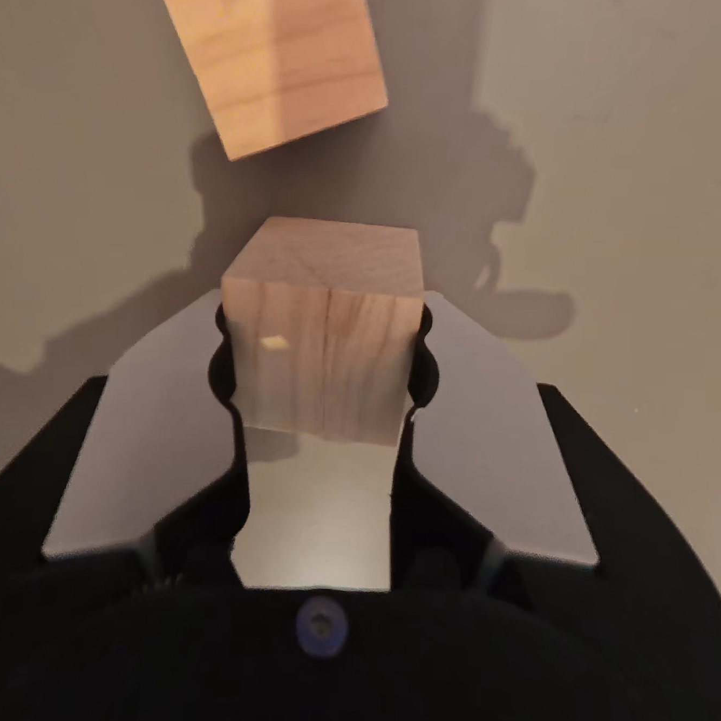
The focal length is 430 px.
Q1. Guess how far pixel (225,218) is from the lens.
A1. 14.5 cm.

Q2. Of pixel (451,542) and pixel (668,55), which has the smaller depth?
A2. Pixel (451,542).

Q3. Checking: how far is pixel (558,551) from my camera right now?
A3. 6.7 cm.

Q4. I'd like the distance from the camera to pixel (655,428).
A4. 19.1 cm.

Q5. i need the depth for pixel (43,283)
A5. 16.3 cm.

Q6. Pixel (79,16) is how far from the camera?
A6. 11.0 cm.

